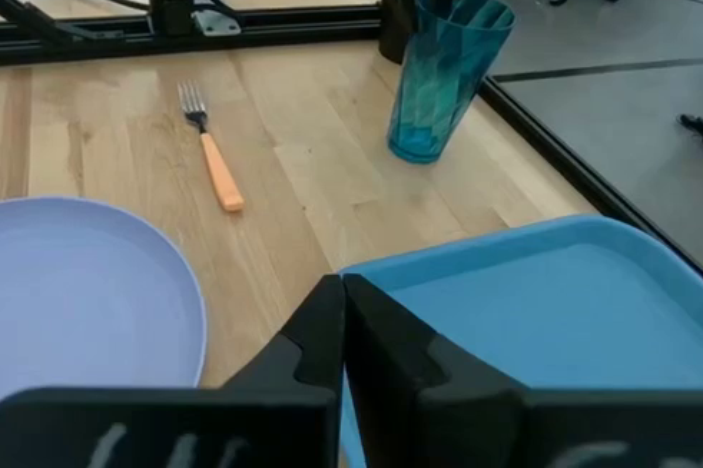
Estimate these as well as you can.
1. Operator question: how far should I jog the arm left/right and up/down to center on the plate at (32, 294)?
left: 197 millimeters; down: 115 millimeters
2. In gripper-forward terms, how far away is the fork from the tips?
around 432 millimeters
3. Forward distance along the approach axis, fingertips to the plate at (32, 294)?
around 192 millimeters
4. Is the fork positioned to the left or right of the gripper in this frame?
left
